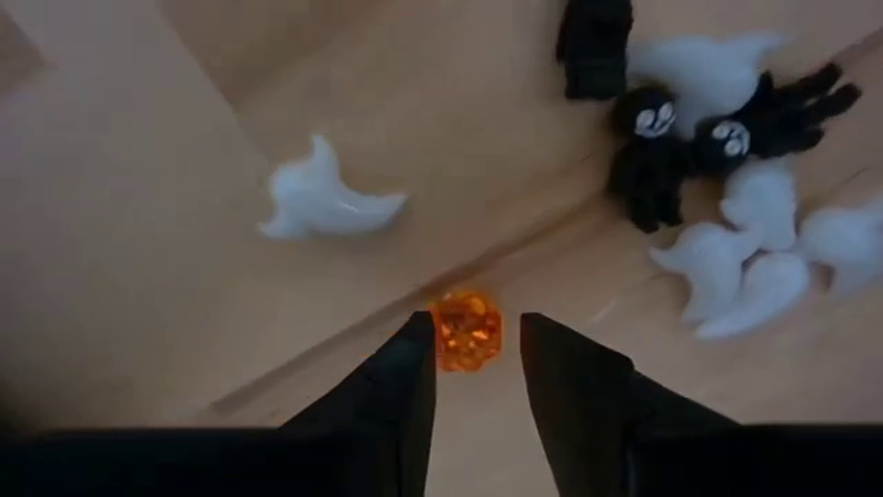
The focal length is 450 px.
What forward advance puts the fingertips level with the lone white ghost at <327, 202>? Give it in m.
Estimated 0.012 metres.
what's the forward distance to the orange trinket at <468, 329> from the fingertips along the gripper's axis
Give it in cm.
Looks like 1.0 centimetres.
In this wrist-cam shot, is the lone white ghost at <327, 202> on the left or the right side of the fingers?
Left for the lone white ghost at <327, 202>.
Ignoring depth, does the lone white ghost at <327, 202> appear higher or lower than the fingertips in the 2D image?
The lone white ghost at <327, 202> is higher in the 2D image.
